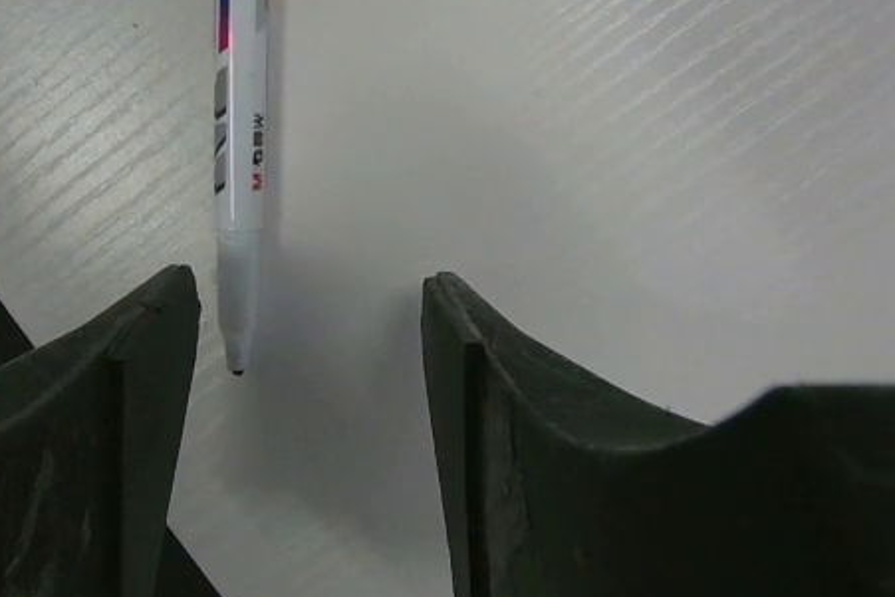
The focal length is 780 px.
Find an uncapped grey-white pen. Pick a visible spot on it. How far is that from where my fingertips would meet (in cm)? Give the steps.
Where the fingertips would meet: at (322, 279), depth ≈ 14.9 cm
Uncapped grey-white pen: at (241, 18), depth ≈ 15.4 cm
Forward = object depth - fingertip depth = 15.4 - 14.9 = 0.5 cm
Right of the fingertips ≈ -1.6 cm
Down from the fingertips ≈ -5.1 cm
Distance = √(forward² + right² + down²) = √(0.5² + (-1.6)² + (-5.1)²) = 5.4 cm
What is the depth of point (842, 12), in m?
0.15
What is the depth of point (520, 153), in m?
0.16
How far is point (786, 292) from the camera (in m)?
0.16
